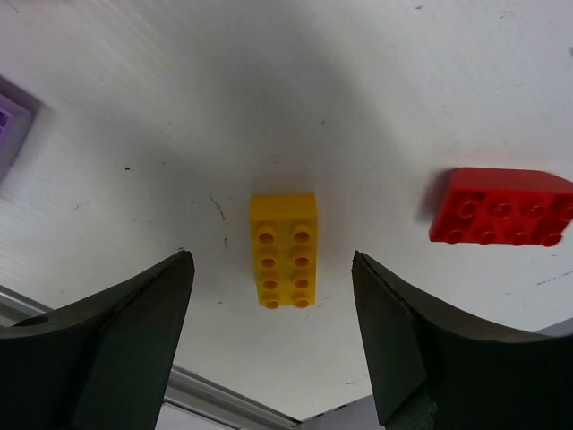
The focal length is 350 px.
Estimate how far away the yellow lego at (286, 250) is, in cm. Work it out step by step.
Physical span ~ 3.0 cm
Edge pixels: (253, 252), (316, 250)
Span in the image = sqrt((316 - 253)**2 + (252 - 250)**2) = 63 px
Depth = focal length * physical span / span in the image = 350 * 3.0 / 63 = 16.7 cm
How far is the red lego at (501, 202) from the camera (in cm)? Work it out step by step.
Physical span ~ 3.5 cm
Edge pixels: (500, 242), (502, 169)
Span in the image = sqrt((502 - 500)**2 + (242 - 169)**2) = 73 px
Depth = focal length * physical span / span in the image = 350 * 3.5 / 73 = 16.8 cm
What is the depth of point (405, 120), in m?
0.148
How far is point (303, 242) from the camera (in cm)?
16.1
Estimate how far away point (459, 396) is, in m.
0.061
